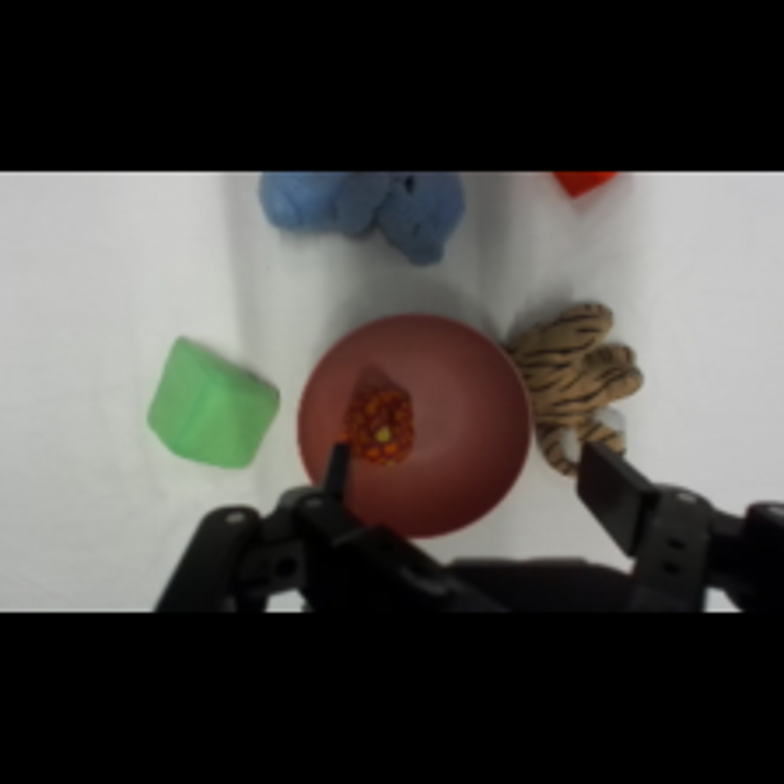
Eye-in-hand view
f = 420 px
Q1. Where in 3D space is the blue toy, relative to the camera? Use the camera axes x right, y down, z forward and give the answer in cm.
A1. (1.7, -12.8, 29.7)

